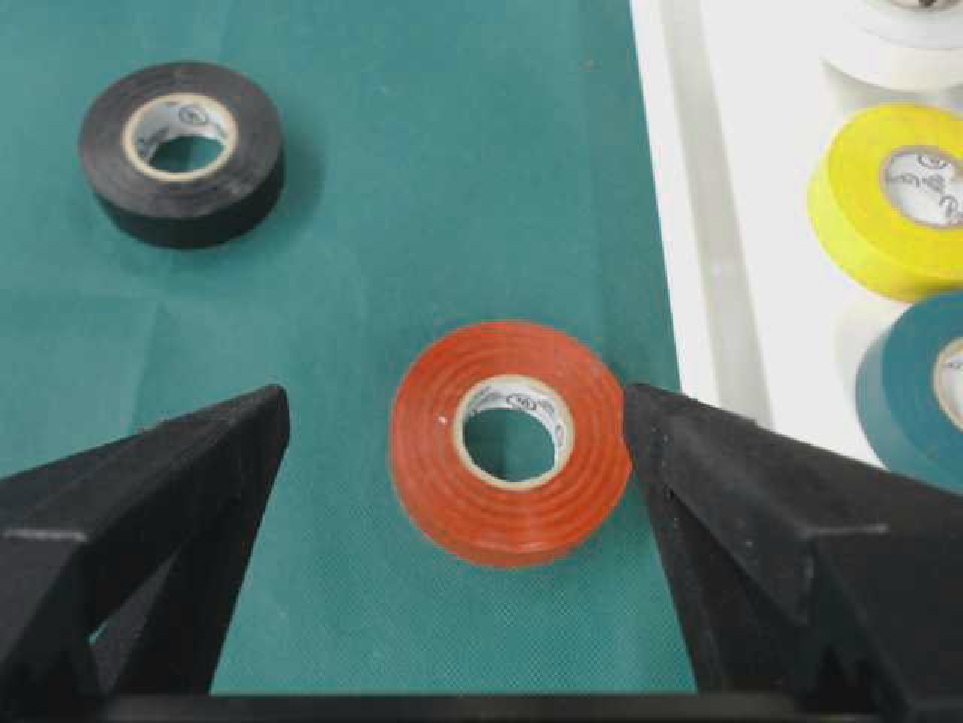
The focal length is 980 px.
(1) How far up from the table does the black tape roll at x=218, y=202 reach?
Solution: It's 1.9 cm tall.
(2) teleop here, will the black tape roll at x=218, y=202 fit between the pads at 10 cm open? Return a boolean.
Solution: true
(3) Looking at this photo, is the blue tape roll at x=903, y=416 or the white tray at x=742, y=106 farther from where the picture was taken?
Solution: The white tray is farther.
